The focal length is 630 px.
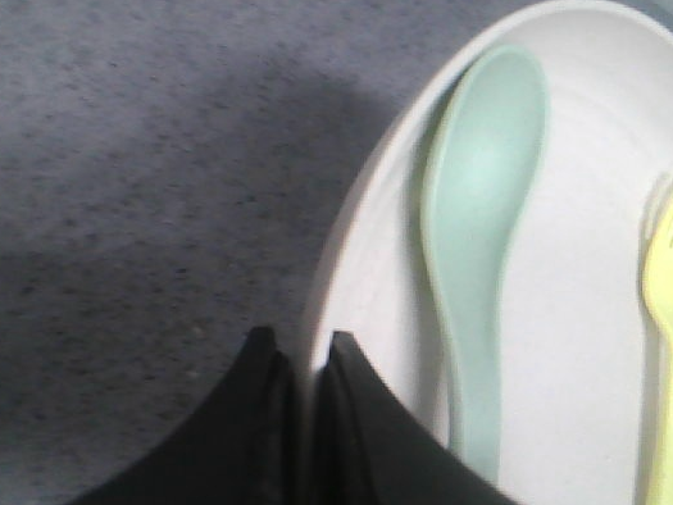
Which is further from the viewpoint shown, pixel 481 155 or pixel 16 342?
pixel 16 342

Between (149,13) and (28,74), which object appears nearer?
(28,74)

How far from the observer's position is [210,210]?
0.262 metres

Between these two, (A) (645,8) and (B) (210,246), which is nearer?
(B) (210,246)

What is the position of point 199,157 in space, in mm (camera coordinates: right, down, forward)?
(-58, -41, 264)

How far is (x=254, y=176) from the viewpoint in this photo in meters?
0.279

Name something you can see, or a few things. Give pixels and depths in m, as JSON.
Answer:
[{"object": "grey-green spoon", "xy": [477, 209], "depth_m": 0.171}, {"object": "pale yellow fork", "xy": [671, 376], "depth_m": 0.227}]

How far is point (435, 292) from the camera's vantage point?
0.164m

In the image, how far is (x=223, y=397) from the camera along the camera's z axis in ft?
0.304

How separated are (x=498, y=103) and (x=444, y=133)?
0.071 feet

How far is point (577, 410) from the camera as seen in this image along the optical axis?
202 millimetres

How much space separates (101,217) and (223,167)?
0.059m

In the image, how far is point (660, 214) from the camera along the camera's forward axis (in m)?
0.228

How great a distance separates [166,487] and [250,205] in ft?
0.697

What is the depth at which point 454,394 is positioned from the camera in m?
0.168

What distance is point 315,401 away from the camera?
110mm

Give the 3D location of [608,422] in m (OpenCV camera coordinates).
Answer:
(0.088, 0.055, 0.211)

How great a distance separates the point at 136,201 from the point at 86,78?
0.052 m
